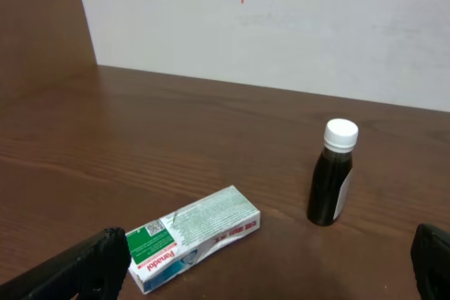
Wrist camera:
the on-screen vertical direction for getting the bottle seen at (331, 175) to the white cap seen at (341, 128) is up
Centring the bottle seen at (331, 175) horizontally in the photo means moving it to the left.
